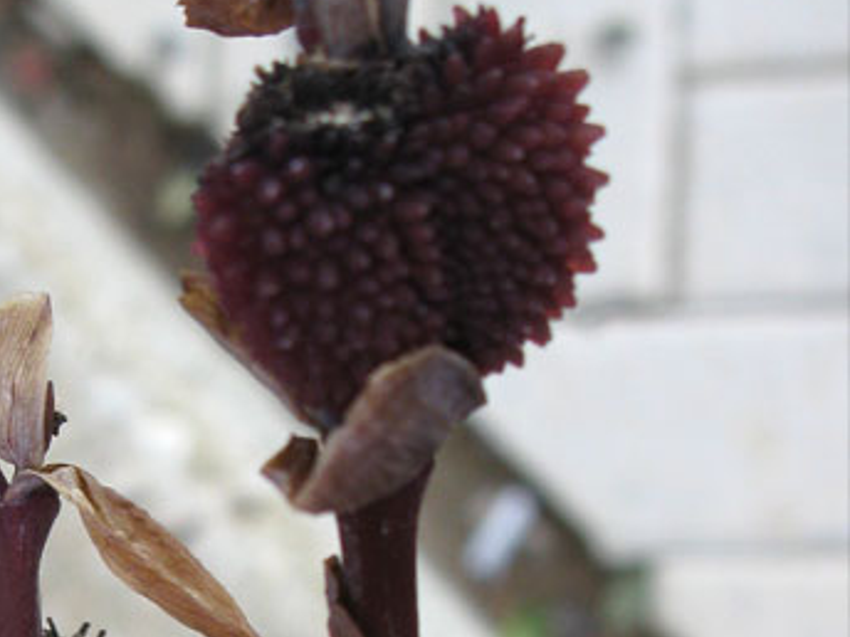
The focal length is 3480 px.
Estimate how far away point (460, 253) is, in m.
0.22
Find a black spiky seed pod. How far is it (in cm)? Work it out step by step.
Position in the image: (399, 211)
Opposite edges: (226, 314), (586, 82)
Size in the image = √((586 − 226)² + (314 − 82)²) = 428 px
Real size ≈ 2.7 cm
Distance from the camera = focal length × real size / size in the image = 3480 × 2.7 / 428 = 22.0 cm
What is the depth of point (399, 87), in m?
0.22
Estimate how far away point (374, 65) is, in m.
0.22
